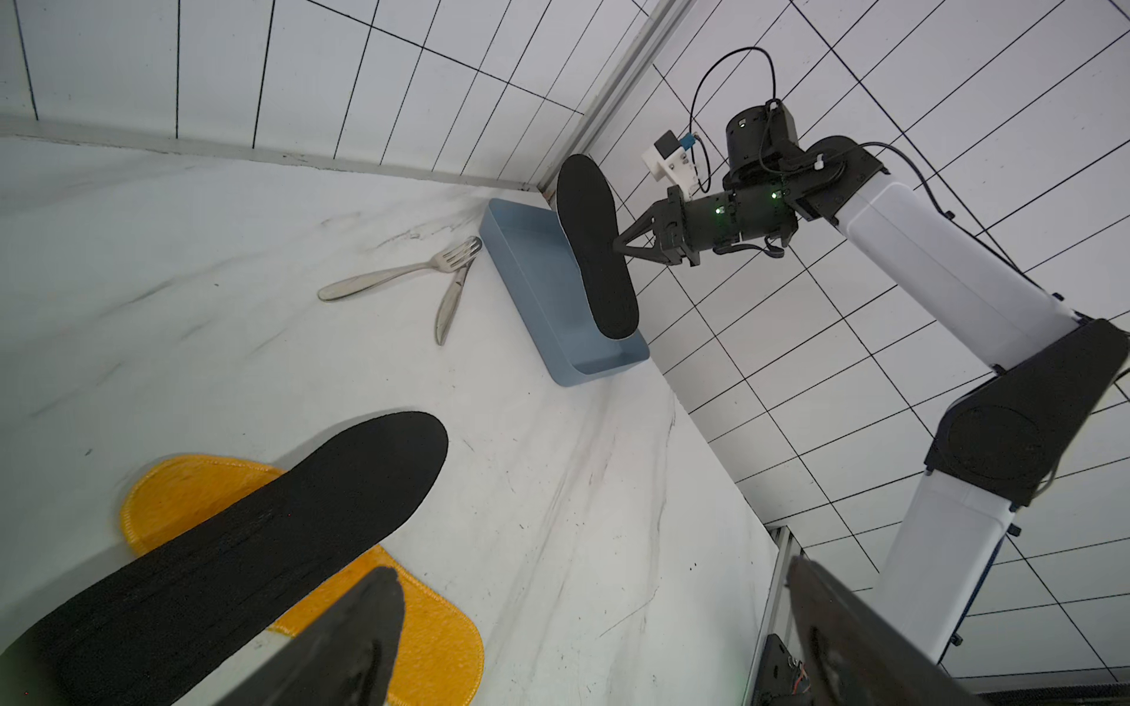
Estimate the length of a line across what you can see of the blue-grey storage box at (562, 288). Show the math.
True size ≈ 26.9 cm
Endpoints: (520, 203), (606, 375)
Size in the image = sqrt((606 - 520)^2 + (375 - 203)^2) = 192 px
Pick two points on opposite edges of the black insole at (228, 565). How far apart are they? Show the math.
True size ≈ 6.7 cm
Endpoints: (202, 523), (266, 626)
Size in the image = sqrt((266 - 202)^2 + (626 - 523)^2) = 121 px
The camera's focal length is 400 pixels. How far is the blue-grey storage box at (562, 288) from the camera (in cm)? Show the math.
Depth = focal length * true size / size in the image = 400 * 26.9 / 192 = 56.0 cm
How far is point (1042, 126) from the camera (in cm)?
42.1
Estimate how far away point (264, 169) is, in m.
0.380
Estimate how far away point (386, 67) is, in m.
0.427
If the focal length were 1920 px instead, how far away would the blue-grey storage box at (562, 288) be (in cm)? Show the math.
Depth = focal length * true size / size in the image = 1920 * 26.9 / 192 = 269.0 cm
